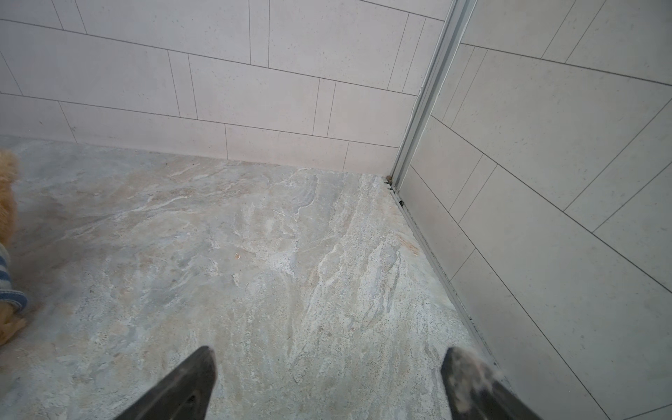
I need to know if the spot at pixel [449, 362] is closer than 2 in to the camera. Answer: nope
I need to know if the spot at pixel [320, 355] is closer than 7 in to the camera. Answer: nope
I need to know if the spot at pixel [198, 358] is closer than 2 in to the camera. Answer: nope
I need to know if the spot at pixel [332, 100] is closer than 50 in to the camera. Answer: yep
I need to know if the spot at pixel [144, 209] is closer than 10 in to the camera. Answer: nope
